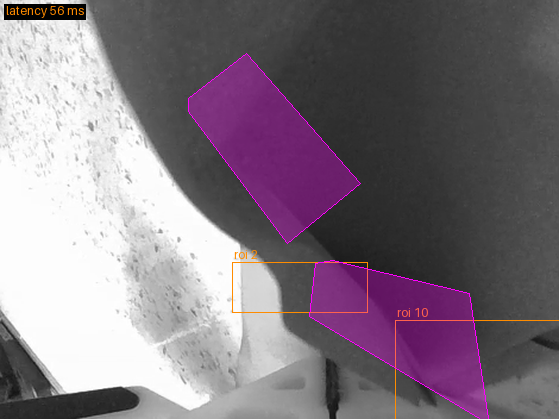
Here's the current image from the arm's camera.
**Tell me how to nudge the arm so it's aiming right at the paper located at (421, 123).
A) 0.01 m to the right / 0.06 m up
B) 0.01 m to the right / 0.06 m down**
A

